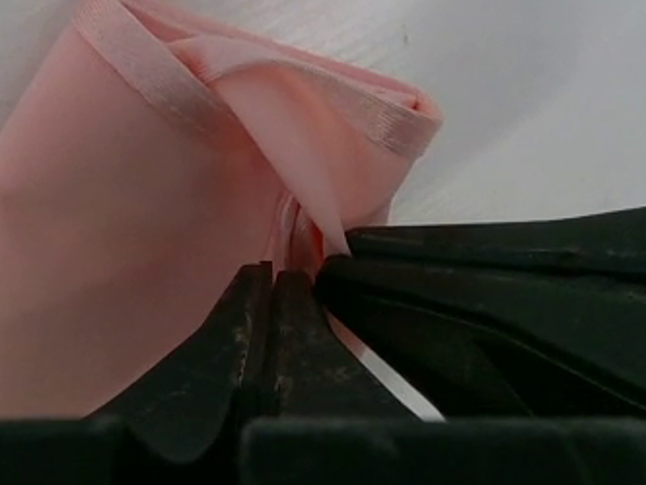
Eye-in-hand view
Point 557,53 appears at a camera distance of 20.2 cm.
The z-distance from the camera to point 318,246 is 13.8 cm.
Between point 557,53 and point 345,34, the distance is 6.7 cm.
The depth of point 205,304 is 15.9 cm.
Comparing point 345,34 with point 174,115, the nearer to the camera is point 174,115.
